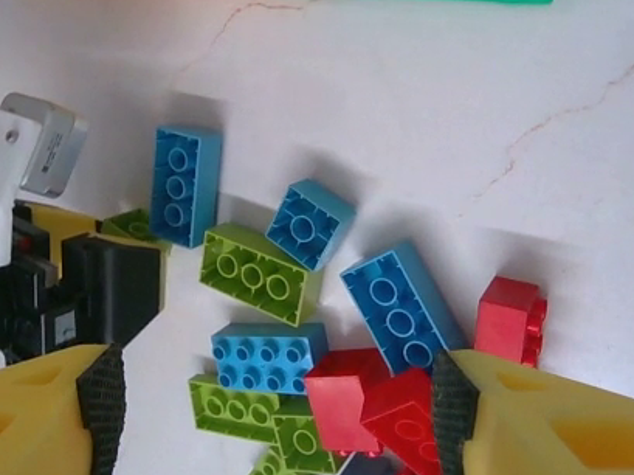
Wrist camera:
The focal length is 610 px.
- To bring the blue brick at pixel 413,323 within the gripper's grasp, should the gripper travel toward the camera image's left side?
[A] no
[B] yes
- [A]
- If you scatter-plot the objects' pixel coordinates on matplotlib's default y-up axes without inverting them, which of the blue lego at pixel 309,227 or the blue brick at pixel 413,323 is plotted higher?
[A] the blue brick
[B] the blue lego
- [A]
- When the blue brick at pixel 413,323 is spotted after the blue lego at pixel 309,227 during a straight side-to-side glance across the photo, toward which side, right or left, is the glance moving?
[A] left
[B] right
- [B]
